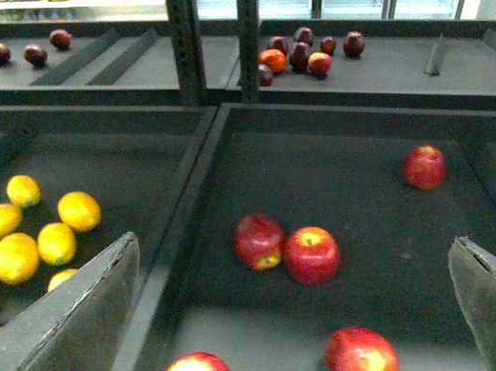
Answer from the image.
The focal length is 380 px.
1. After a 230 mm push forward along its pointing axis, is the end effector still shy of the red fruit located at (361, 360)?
No
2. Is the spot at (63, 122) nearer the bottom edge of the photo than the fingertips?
No.
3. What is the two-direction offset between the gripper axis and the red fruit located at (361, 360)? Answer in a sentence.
Lining up the fingers on the red fruit located at (361, 360) means moving them 99 mm to the right and 323 mm down.
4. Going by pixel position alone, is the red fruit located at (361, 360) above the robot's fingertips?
No.
